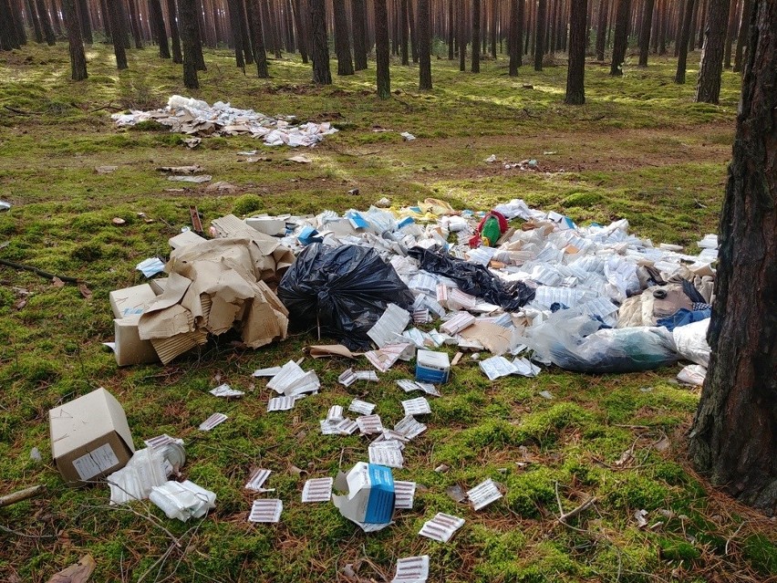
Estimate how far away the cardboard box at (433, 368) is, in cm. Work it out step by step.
Endpoints: (415, 366), (450, 366)
Real size ~ 22.4 cm
Size in pixels = 450 - 415 = 35 px
Focal length ~ 540 px
Depth = focal length * real size / size in pixels = 540 * 22.4 / 35 = 345.6 cm
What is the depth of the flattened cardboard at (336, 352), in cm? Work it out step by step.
Endpoints: (307, 352), (360, 353)
Real size ~ 36.2 cm
Size in pixels = sqrt((360 - 307)**2 + (353 - 352)**2) = 53 px
Depth = focal length * real size / size in pixels = 540 * 36.2 / 53 = 368.8 cm
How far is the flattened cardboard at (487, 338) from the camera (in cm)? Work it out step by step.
Endpoints: (467, 327), (509, 349)
Real size ~ 34.3 cm
Size in pixels = sqrt((509 - 467)**2 + (349 - 327)**2) = 47 px
Depth = focal length * real size / size in pixels = 540 * 34.3 / 47 = 394.1 cm
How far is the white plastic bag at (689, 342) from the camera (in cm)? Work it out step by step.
Endpoints: (705, 318), (705, 367)
Real size ~ 30.9 cm
Size in pixels = 367 - 318 = 49 px
Depth = focal length * real size / size in pixels = 540 * 30.9 / 49 = 340.5 cm
